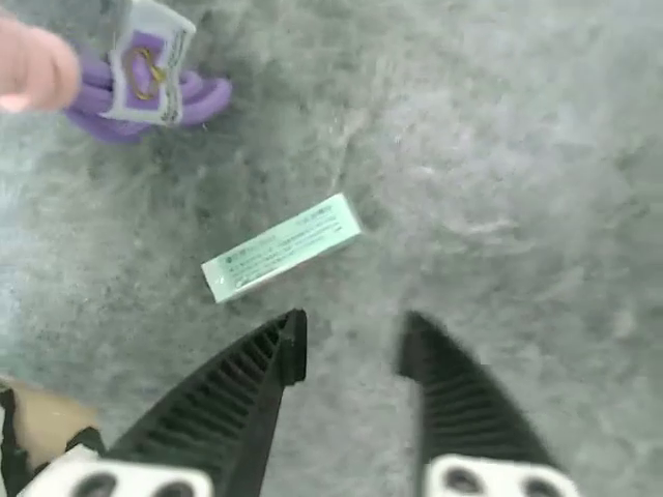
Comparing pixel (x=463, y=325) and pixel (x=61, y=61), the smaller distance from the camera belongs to pixel (x=61, y=61).
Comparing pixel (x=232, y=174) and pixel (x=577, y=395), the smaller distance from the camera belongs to pixel (x=577, y=395).
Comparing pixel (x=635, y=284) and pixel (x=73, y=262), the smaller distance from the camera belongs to pixel (x=635, y=284).
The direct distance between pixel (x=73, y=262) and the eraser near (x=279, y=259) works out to 0.09 m.
